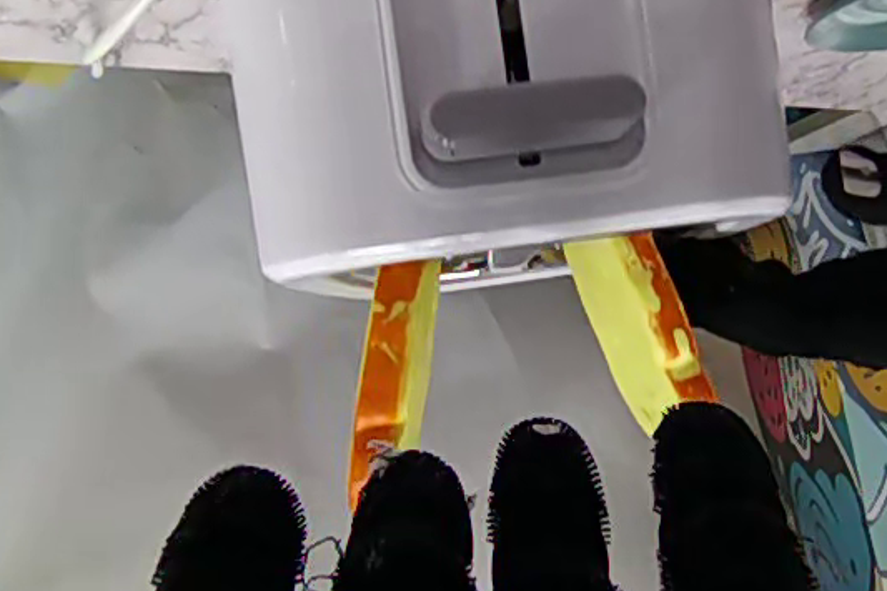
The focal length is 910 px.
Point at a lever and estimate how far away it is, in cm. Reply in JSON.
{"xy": [531, 117], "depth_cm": 18.4}
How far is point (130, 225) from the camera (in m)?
0.851
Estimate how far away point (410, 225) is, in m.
0.192
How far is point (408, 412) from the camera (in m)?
0.249
